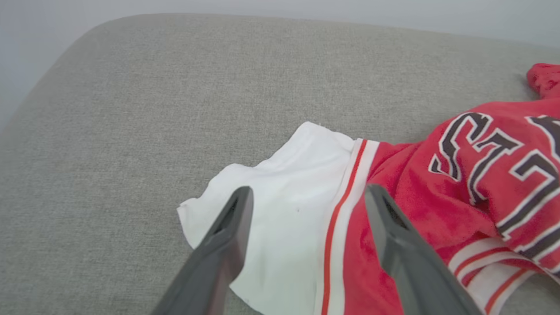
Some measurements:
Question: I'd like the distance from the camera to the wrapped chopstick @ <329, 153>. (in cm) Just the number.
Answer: No wrapped chopstick in view.

